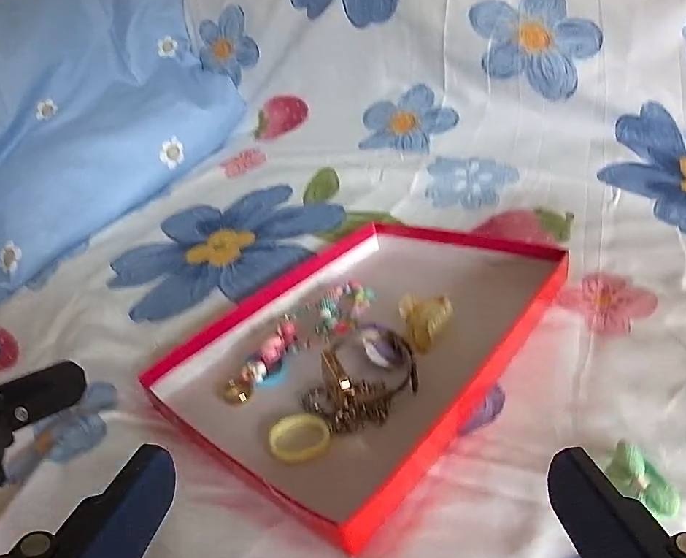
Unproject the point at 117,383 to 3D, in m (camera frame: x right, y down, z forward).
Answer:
(-0.180, 0.079, 0.319)

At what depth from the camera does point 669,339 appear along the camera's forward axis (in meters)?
0.256

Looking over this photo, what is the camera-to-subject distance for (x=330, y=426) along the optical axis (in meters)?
0.257

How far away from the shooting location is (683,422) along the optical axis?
19.8cm

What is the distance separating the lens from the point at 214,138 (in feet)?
2.483

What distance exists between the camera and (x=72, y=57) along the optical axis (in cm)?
69.4

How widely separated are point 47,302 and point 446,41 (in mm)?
633

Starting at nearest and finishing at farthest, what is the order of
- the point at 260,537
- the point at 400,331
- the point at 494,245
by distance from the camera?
the point at 260,537
the point at 400,331
the point at 494,245

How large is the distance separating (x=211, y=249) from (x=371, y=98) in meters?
0.345

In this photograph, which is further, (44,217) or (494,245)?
(44,217)

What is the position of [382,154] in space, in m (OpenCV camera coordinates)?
(0.052, -0.170, 0.595)

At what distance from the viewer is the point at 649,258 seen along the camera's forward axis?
1.087 ft

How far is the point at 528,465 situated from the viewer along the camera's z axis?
0.201 m

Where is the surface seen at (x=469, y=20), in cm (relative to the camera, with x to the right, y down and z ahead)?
(17.0, -36.2, 53.3)

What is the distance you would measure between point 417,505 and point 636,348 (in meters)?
0.191

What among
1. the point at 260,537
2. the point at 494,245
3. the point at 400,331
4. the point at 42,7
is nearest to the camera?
the point at 260,537

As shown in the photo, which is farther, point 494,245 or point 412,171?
point 412,171

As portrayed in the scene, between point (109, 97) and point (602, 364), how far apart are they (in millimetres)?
869

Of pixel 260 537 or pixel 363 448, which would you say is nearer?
pixel 260 537

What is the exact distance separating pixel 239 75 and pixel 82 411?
703mm

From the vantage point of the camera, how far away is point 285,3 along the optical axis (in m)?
0.663

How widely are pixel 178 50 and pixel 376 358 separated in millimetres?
842

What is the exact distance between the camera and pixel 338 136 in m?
0.673
